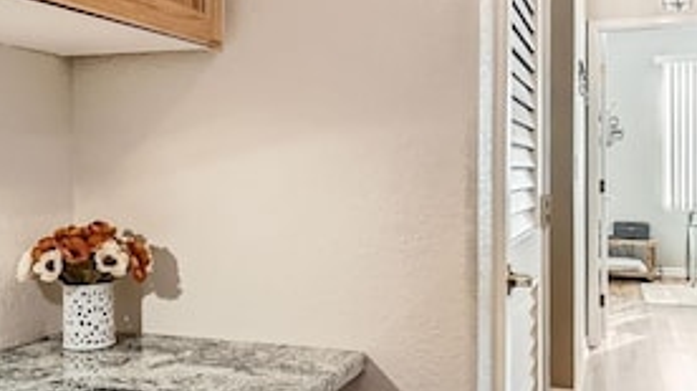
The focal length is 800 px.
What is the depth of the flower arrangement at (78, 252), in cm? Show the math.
Opposite edges: (21, 255), (154, 254)
Physical size ≈ 21.0 cm
Size in the image = sqrt((154 - 21)^2 + (255 - 254)^2) = 133 px
Distance = focal length * physical size / size in the image = 800 * 21.0 / 133 = 126.3 cm
